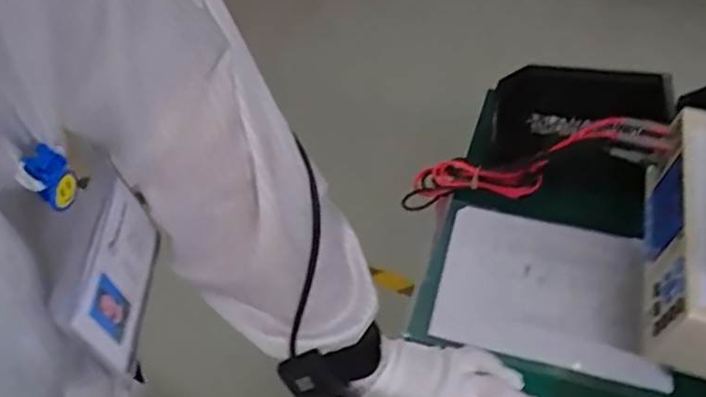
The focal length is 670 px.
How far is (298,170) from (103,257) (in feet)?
0.41

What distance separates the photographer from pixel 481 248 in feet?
2.21

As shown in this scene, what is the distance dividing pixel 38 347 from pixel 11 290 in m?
0.05

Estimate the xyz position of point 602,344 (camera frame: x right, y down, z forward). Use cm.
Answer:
(22.4, 13.1, 59.9)

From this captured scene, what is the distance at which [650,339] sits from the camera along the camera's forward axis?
1.763 feet

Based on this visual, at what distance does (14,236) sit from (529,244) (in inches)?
19.24

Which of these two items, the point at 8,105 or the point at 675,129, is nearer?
the point at 8,105

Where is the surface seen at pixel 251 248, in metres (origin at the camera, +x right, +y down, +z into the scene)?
(-0.060, 0.030, 0.400)

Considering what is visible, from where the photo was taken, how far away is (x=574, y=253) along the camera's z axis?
0.65 metres

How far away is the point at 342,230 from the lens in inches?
19.74

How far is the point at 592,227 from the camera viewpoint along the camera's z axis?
65.9 cm

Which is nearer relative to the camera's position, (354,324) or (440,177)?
(354,324)

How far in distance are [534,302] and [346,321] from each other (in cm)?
22.8

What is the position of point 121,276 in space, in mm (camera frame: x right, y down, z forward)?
(-123, 42, 357)

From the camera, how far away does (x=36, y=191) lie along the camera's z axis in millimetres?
292

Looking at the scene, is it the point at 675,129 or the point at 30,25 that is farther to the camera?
the point at 675,129

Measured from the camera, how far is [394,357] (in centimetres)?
55.7

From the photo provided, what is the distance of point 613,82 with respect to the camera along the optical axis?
2.327ft

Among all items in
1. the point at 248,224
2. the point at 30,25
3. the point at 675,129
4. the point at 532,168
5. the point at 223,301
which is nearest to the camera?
the point at 30,25

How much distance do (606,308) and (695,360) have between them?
109 mm

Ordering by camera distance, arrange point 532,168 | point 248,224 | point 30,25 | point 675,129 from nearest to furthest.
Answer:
point 30,25, point 248,224, point 675,129, point 532,168

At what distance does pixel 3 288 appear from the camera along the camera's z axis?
303 mm

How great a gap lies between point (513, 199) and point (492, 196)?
2.1 cm
